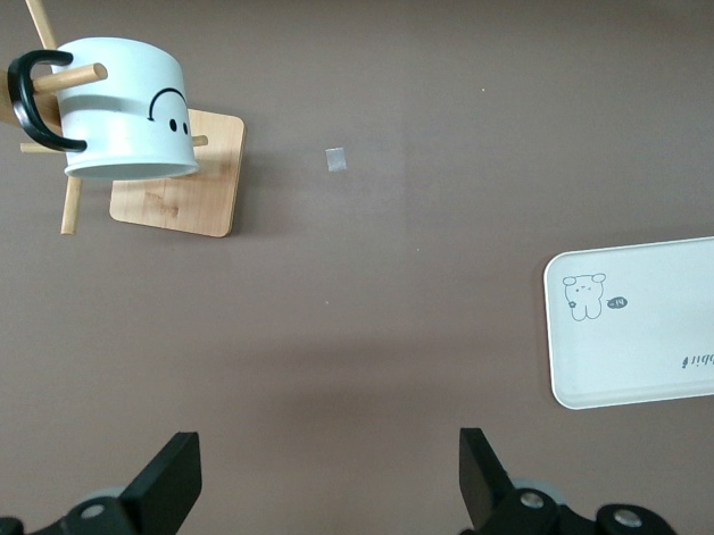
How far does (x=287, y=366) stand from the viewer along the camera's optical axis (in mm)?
604

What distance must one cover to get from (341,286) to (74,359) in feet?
1.254

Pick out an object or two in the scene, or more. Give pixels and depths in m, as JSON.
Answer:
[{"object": "small pale scrap", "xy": [335, 159], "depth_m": 0.590}, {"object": "cup", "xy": [124, 110], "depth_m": 0.300}]

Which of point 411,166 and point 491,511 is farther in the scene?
point 411,166

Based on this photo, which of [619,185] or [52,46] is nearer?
[52,46]

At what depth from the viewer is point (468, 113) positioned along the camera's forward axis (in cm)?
58.7

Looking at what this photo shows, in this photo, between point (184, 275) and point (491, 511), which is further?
point (184, 275)

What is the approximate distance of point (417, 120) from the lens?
1.928ft

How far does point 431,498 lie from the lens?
613 mm

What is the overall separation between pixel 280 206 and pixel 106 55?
12.28 inches

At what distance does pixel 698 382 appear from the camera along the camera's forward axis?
60.3cm

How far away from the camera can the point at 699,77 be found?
58.5 cm

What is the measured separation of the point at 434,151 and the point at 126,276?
44.9 centimetres

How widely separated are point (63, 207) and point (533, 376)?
0.683 meters

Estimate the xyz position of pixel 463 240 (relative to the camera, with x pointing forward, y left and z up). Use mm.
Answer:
(596, -144, 37)

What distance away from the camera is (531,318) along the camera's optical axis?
0.601 metres

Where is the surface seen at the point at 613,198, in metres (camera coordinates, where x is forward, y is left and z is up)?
(0.593, -0.349, 0.094)

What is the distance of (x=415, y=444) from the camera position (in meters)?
0.609
